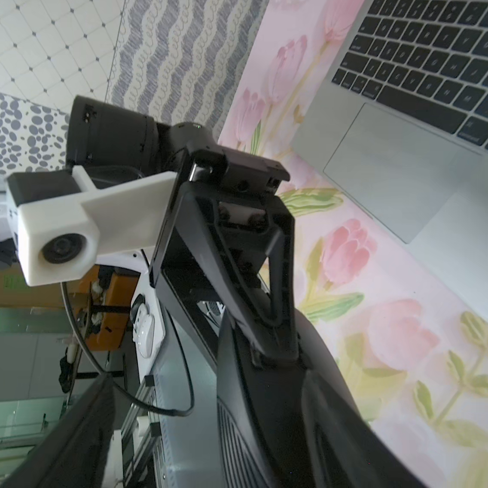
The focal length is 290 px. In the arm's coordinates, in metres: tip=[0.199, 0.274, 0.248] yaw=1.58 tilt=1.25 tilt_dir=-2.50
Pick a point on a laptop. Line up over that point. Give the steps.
Laptop: at (463, 123)
Spot straight below the gripper: (251, 386)
Gap right in the image ~ 0.031 m
Gap up in the image ~ 0.177 m
Image right, in the arm's axes = (cos(yaw), sin(yaw)) = (cos(1.58), sin(1.58)) = (-0.009, 1.000)
Image up, in the arm's axes = (-sin(yaw), cos(yaw)) = (-1.000, -0.009)
Move = gap right * image right + gap up * image up = 0.031 * (-0.009, 1.000) + 0.177 * (-1.000, -0.009) = (-0.177, 0.029) m
Goal = tip + move = (0.199, 0.274) + (-0.177, 0.029) = (0.022, 0.303) m
Distance to move = sqrt((-0.177)**2 + 0.029**2) = 0.179 m
Lined up already (within 0.02 m)? 0.179 >= 0.02, so no
